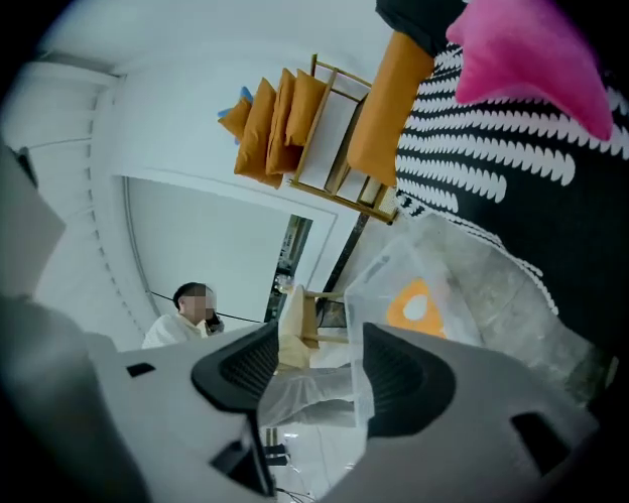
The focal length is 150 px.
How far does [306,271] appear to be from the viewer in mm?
1524

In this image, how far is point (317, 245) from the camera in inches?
54.13

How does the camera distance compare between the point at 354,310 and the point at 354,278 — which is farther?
the point at 354,278

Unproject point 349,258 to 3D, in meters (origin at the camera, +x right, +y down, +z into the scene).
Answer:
(0.326, 0.066, 1.403)

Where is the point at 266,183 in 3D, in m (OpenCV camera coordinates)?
(-0.298, -0.419, 0.878)

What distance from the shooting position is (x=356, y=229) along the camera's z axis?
126.9cm

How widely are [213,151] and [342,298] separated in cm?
150.2

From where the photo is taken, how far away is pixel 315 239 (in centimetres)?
139.9

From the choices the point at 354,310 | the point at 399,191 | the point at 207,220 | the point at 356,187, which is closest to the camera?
the point at 399,191

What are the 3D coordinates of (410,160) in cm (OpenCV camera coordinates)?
(27.1, -25.7, 34.8)

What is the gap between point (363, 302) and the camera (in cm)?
69.1

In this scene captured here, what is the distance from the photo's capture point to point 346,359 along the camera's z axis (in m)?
1.043

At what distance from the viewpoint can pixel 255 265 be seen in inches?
61.55

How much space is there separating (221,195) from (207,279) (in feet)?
3.728

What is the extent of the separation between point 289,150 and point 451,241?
89.7 cm

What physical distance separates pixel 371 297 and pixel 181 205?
1720 millimetres

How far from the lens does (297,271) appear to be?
1.717 m

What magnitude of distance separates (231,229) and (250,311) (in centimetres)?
124.7

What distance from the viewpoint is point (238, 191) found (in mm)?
1046

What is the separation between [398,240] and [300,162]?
58.3cm

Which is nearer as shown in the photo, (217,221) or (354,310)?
(354,310)

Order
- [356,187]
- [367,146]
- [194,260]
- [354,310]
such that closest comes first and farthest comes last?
[367,146] < [354,310] < [356,187] < [194,260]

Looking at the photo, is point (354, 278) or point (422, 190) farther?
point (354, 278)
